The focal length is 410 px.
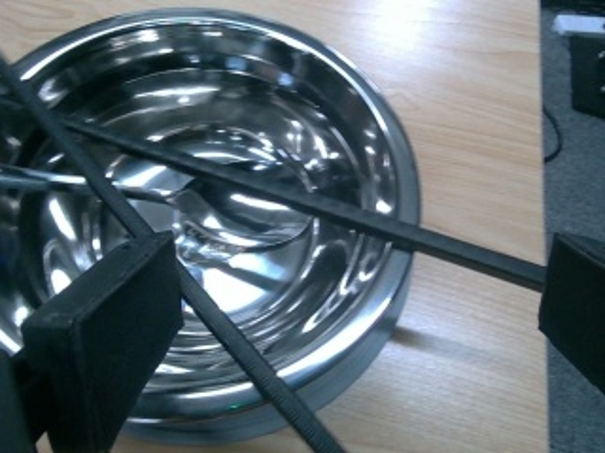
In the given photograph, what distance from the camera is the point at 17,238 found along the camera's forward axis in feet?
0.41

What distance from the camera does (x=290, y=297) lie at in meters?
0.15

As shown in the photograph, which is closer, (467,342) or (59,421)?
(59,421)

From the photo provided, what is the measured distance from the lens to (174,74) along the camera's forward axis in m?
0.16

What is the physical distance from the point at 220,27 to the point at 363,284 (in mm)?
107

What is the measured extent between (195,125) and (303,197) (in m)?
0.08

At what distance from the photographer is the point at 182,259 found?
157mm

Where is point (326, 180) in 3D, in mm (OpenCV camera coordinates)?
(9, -18, 160)

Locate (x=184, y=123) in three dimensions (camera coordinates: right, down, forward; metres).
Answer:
(-0.048, -0.042, 0.168)

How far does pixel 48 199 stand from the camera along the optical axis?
13.5 cm

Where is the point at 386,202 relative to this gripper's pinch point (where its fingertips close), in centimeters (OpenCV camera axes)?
(1.3, -1.6, 1.8)

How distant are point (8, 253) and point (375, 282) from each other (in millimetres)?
104

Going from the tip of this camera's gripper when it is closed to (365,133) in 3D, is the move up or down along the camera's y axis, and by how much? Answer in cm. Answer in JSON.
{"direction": "up", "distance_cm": 4.1}

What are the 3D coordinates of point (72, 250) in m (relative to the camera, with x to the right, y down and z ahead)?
(-0.076, 0.008, 0.139)

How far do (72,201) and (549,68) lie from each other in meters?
1.38

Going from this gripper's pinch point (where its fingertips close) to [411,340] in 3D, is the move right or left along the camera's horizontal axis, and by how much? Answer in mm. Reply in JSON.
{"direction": "right", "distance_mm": 28}

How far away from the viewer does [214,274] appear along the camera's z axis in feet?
0.51

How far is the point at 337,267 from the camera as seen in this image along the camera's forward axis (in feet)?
0.45

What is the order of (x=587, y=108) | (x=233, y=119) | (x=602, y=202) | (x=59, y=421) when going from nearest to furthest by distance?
(x=59, y=421) < (x=233, y=119) < (x=602, y=202) < (x=587, y=108)

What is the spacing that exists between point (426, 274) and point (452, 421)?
0.185ft

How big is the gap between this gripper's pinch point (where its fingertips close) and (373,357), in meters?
0.06

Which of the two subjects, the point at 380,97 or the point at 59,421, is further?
the point at 380,97

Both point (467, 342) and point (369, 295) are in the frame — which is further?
point (467, 342)

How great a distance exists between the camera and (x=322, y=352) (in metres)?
0.10

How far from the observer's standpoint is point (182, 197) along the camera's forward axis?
0.15 metres

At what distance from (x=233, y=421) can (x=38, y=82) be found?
0.13 m

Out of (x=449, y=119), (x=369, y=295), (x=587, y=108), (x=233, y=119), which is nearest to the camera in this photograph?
(x=369, y=295)
